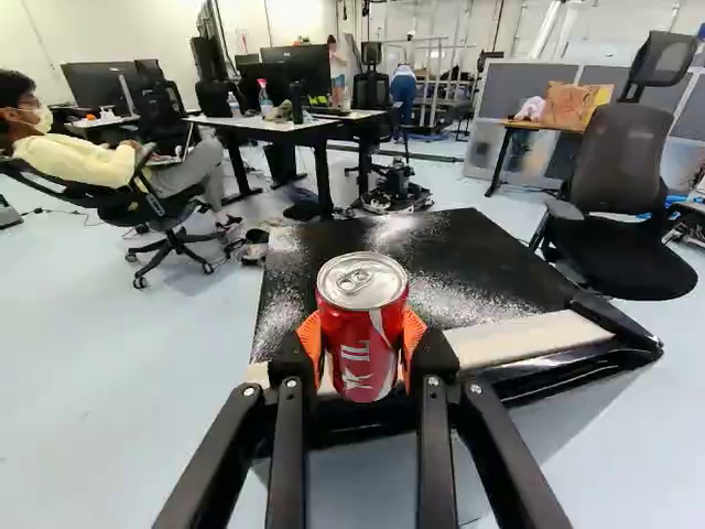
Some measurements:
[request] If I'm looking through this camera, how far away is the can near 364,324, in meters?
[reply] Roughly 0.16m.
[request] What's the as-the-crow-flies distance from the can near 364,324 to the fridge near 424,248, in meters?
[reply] 0.35m
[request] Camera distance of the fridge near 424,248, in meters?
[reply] Its depth is about 0.48m.
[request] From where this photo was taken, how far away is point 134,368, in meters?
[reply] Somewhere near 1.17m.
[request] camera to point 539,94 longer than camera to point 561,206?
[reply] yes
